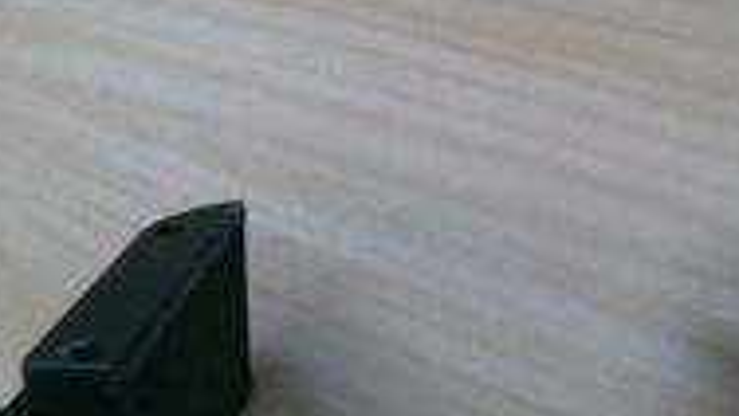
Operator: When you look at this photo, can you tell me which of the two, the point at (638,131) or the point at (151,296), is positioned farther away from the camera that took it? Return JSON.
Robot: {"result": "point at (638,131)"}
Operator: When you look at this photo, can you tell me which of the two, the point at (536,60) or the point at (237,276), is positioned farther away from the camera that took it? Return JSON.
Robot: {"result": "point at (536,60)"}
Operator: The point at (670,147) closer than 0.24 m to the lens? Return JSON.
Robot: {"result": true}
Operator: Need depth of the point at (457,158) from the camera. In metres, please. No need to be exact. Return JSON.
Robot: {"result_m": 0.12}
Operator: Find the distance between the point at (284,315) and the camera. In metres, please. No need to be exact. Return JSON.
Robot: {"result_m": 0.11}
